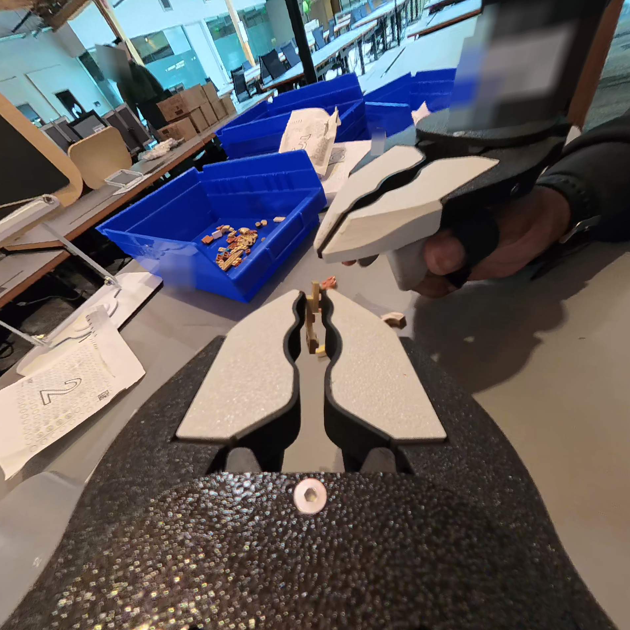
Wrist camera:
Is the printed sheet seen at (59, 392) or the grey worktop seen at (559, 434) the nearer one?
grey worktop

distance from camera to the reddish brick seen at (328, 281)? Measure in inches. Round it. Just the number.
12

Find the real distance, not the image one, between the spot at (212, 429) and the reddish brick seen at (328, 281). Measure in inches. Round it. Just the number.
10

